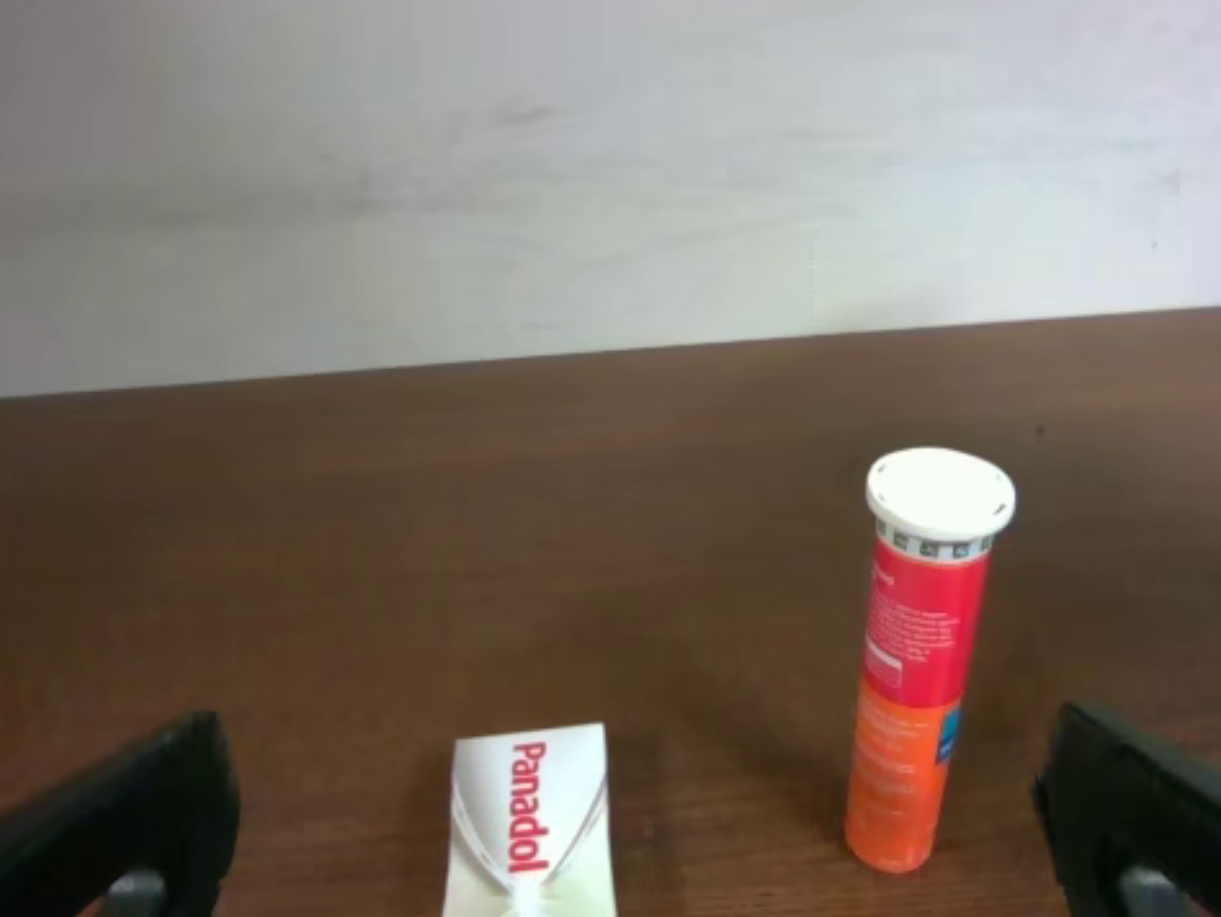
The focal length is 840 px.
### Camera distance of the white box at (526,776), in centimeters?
about 26.2 cm

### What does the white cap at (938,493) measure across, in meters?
about 0.034 m

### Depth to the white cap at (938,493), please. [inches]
about 7.9 in

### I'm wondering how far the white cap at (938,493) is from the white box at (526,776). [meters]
about 0.154 m

